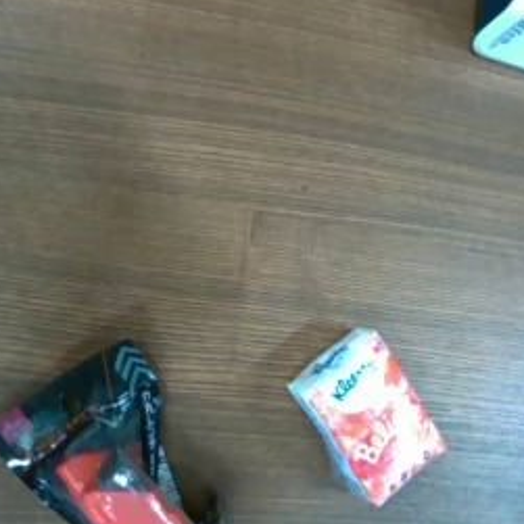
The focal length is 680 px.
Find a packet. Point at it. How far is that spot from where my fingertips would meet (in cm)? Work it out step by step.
Where the fingertips would meet: at (195, 426), depth: about 9.5 cm
Packet: at (355, 395), depth: about 33.6 cm
Ahead = object depth - fingertip depth = 33.6 - 9.5 = 24.1 cm
Right of the fingertips: about 7.8 cm
Down from the fingertips: about 7.0 cm
Distance = sqrt(ahead^2 + right^2 + down^2) = sqrt(24.1^2 + 7.8^2 + 7.0^2) = 26.3 cm
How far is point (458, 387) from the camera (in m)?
0.387
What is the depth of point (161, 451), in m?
0.329
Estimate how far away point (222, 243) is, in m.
0.366
